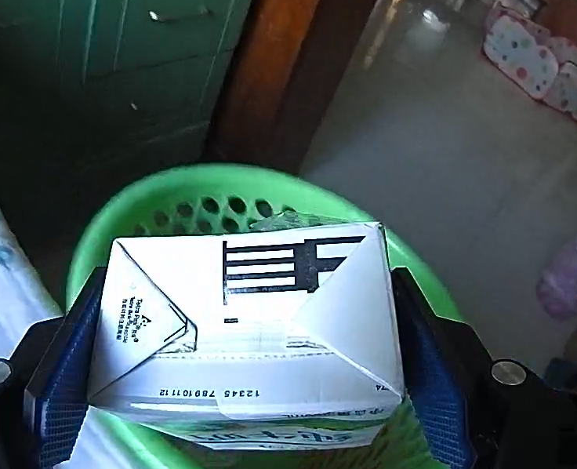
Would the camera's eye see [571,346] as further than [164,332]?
Yes

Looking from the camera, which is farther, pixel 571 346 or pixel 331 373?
pixel 571 346

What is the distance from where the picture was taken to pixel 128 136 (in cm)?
99.3

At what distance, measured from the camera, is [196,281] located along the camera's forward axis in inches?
4.00

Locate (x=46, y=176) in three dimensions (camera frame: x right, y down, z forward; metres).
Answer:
(-0.486, -0.105, 0.884)

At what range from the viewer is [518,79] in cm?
332.0

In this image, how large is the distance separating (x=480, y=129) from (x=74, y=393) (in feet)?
8.96

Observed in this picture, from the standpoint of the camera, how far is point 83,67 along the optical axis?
757 millimetres

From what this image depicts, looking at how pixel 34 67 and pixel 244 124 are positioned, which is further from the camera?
pixel 244 124

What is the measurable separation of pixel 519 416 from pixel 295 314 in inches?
1.93

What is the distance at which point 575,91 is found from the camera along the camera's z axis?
3204 millimetres

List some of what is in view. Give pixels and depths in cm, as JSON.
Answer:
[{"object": "white carton", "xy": [248, 320], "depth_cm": 9.9}]

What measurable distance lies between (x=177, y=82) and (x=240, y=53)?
19.4 cm

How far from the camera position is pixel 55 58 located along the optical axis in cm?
69.8

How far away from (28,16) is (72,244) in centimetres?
61.6

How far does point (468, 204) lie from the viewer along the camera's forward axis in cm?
194.4

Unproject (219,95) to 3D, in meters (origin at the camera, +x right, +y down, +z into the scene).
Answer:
(-0.173, -0.352, 1.184)

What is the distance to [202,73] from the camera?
1.02 meters
